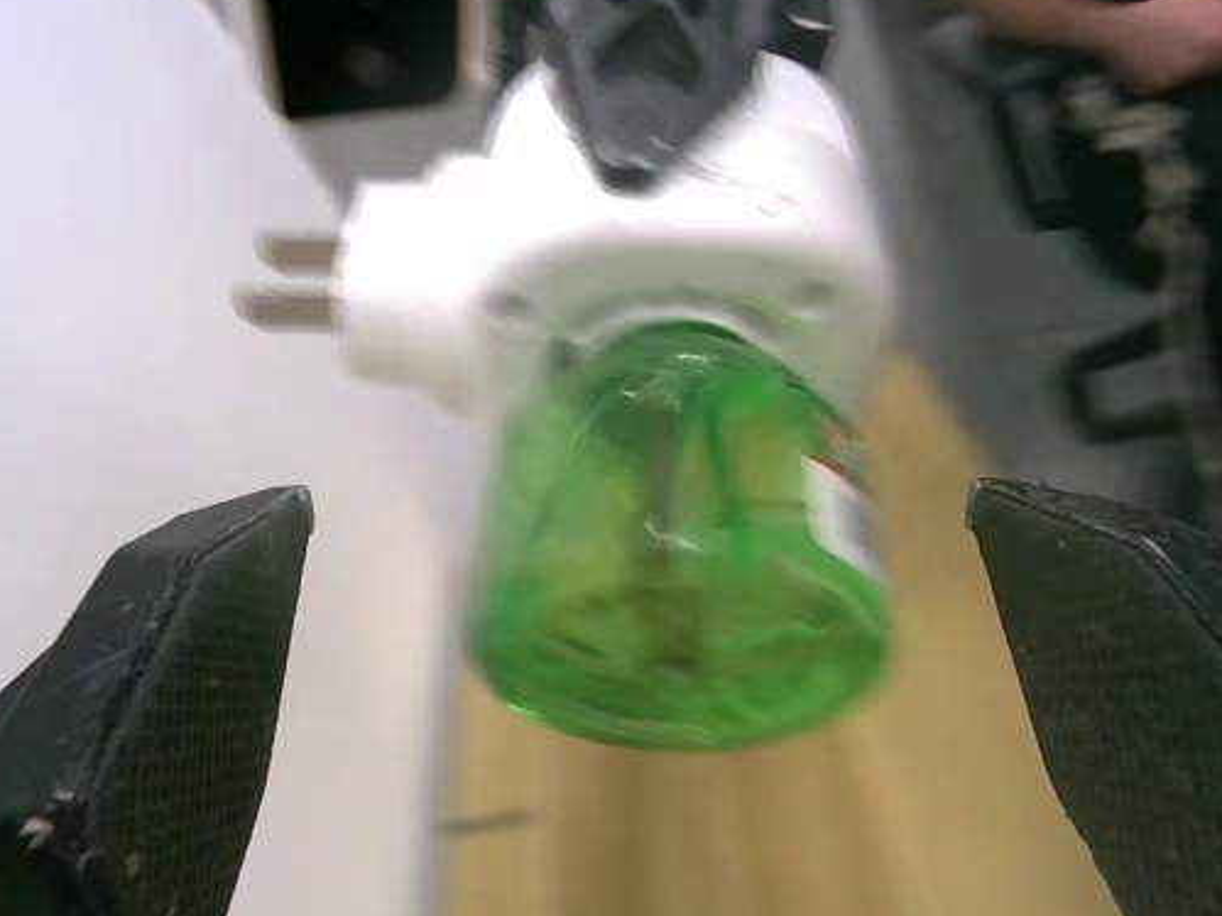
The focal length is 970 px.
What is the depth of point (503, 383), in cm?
11.9
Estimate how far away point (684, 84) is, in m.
0.111
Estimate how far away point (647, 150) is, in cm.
11.0
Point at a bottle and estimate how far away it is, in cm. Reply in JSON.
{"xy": [674, 542], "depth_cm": 9.4}
